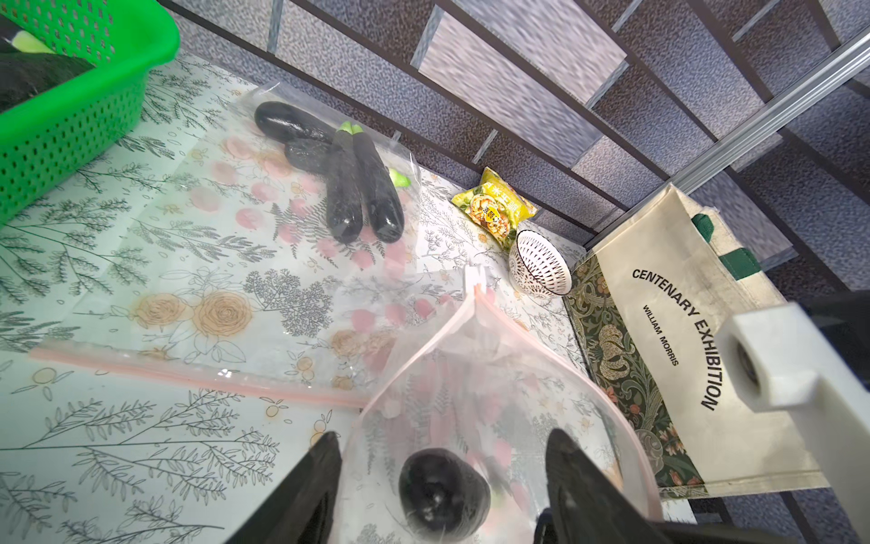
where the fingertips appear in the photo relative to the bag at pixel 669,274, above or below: below
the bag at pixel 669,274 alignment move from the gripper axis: 307 millimeters right, 102 millimeters down
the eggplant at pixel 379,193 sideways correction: 74 millimeters left
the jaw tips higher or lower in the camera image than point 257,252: lower
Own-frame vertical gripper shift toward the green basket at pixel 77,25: up
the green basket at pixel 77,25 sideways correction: 320 millimeters left
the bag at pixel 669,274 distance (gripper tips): 441 millimeters
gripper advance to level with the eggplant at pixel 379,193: 313 millimeters
